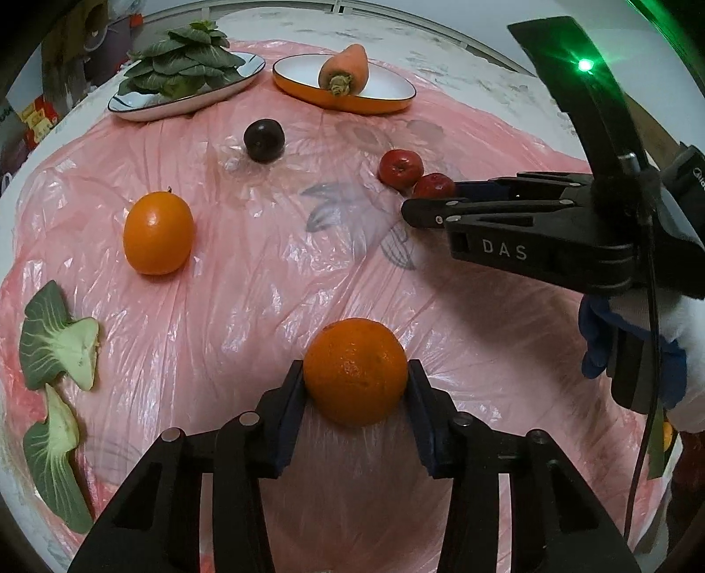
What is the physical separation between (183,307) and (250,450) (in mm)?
75

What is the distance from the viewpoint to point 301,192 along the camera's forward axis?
153 millimetres

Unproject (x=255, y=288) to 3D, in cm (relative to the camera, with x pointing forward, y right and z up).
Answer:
(11.9, -4.6, 0.4)

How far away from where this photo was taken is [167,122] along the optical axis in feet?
0.52

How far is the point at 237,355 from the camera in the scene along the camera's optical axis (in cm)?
10.5

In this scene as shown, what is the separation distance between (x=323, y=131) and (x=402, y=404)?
201 mm

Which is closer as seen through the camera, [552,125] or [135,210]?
[135,210]

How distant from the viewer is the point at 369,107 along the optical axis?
0.709 ft

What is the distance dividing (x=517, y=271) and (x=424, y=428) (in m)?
0.07

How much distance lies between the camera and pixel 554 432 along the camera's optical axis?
0.12 metres

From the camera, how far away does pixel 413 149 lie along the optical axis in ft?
0.68

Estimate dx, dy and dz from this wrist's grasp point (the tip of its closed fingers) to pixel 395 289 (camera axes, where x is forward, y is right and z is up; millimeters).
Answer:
(9, 22, 39)

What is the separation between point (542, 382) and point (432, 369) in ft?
0.28

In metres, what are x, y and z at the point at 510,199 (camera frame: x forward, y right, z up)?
(0.147, 0.102, 0.064)

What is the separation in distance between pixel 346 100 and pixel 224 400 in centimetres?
25.7

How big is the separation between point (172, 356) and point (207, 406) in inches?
1.05

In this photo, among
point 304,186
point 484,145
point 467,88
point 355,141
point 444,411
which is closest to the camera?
point 444,411

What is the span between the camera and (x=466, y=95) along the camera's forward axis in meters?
0.34

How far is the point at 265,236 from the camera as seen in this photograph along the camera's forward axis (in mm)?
133

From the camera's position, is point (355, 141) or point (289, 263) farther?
point (355, 141)

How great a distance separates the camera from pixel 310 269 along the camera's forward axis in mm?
132

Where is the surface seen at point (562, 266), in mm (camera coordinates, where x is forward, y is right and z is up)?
(73, 73, 11)

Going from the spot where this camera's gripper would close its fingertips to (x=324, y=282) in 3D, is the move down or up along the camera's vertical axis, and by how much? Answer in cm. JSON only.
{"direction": "up", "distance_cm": 4.2}

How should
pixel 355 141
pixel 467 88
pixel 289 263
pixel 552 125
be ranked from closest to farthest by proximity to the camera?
pixel 289 263 < pixel 355 141 < pixel 467 88 < pixel 552 125

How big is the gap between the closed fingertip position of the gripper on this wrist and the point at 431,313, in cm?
4.9

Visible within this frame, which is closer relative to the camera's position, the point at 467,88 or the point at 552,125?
the point at 467,88

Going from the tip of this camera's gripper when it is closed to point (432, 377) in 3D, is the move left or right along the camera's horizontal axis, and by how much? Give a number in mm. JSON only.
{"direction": "right", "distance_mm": 38}
